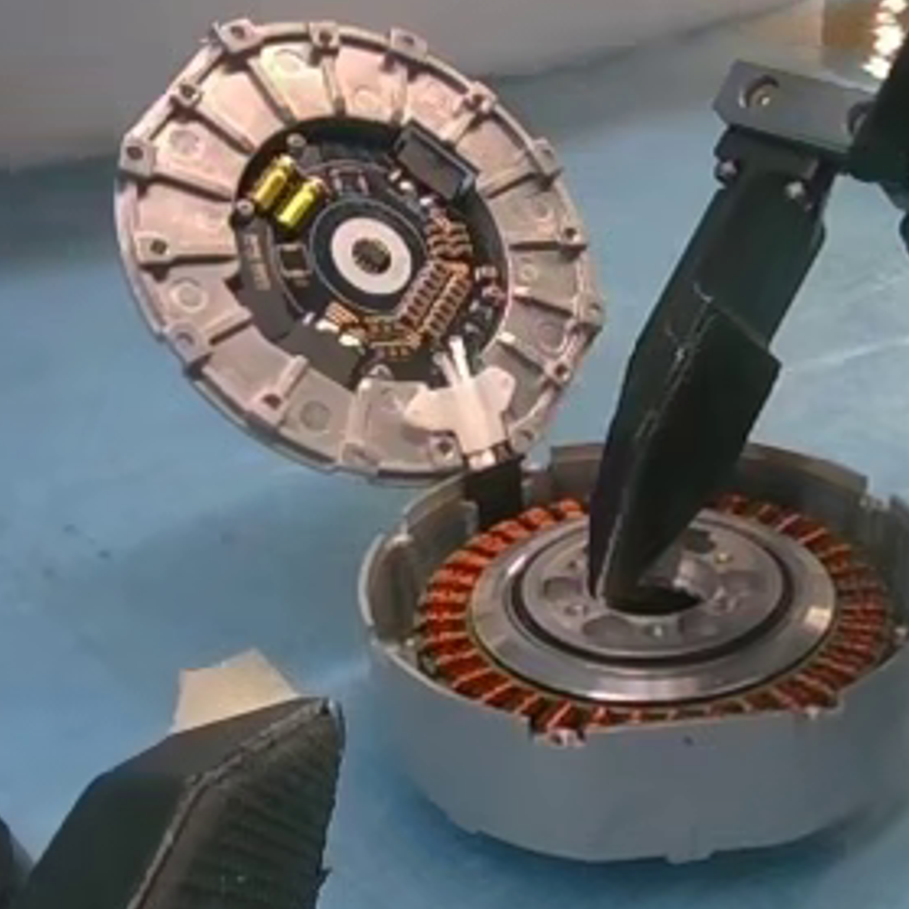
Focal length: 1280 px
**Looking at the lid, how wide is it?
[a] 2 centimeters [b] 9 centimeters [c] 3 centimeters [d] 5 centimeters**
[b]

**Which one is less deep in the scene, the lid or the shallow round silver-grey motor housing @ (724, 715)?
[a] the shallow round silver-grey motor housing [b] the lid**
[a]

